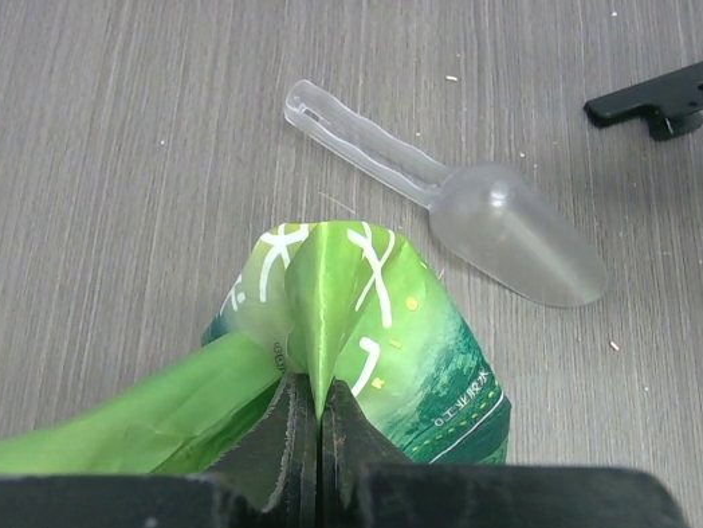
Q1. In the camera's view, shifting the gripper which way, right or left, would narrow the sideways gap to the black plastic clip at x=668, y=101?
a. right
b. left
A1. a

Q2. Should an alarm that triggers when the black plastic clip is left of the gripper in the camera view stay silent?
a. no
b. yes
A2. b

